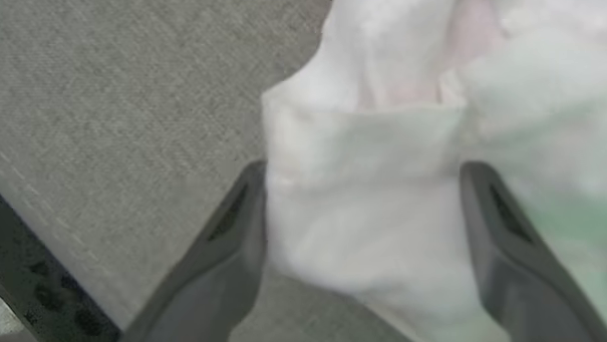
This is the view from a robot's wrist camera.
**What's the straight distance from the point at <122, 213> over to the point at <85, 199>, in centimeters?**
1.2 cm

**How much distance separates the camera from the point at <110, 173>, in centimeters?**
14.5 cm

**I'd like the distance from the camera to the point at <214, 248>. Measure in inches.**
3.5 in

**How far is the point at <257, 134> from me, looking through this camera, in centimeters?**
13.3 cm

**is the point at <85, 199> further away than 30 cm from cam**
no

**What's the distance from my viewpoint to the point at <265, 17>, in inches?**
5.0 in

